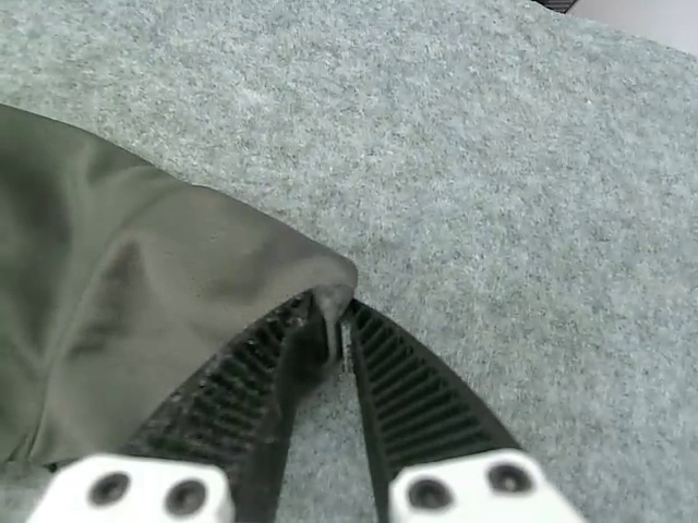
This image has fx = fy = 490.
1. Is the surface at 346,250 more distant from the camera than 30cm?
No
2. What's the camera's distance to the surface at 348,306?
The range from the camera to the surface at 348,306 is 13.5cm.
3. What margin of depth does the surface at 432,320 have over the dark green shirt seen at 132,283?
Taking the dark green shirt seen at 132,283 as the reference, the surface at 432,320 is farther away by 3.5cm.
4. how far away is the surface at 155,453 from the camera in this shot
Relative to the camera, the surface at 155,453 sits at a depth of 8.3cm.
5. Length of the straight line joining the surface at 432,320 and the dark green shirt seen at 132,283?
In the real scene, the surface at 432,320 and the dark green shirt seen at 132,283 are separated by 11.7cm, point to point.
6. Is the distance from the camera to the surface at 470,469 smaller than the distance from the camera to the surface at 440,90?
Yes
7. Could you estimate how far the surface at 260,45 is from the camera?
From the viewpoint of this photo, the surface at 260,45 is 22.9cm away.
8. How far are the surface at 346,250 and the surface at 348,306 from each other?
The surface at 346,250 and the surface at 348,306 sit about 7.3cm from each other.
